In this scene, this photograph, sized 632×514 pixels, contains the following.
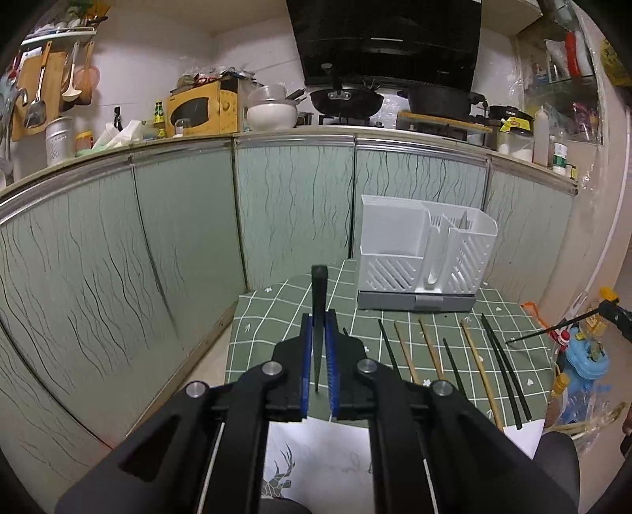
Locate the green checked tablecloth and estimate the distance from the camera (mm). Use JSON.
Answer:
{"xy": [277, 316], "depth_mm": 397}

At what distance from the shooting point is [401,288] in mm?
396

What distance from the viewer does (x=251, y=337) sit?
0.363m

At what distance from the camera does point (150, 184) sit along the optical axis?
0.495 metres

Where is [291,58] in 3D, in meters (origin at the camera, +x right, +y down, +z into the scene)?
(-0.142, -1.186, 1.039)

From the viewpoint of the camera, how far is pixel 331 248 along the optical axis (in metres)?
0.885

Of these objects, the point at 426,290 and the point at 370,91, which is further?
the point at 370,91

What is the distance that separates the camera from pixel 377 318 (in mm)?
400

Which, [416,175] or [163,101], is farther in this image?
[163,101]

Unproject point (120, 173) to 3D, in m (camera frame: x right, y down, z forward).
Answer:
(-0.449, -0.204, 0.395)

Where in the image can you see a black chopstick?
(319, 285)

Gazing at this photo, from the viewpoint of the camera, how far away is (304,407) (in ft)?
0.197

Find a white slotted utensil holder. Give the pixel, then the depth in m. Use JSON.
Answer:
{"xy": [395, 237], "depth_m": 0.370}

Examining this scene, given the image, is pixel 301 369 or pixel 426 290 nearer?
pixel 301 369

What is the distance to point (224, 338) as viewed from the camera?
917 mm

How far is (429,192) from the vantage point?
27.38 inches

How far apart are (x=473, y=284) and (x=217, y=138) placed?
0.854 metres

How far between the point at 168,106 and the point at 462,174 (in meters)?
1.401

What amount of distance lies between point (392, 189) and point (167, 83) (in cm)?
129.0

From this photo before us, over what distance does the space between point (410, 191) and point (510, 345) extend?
0.553m
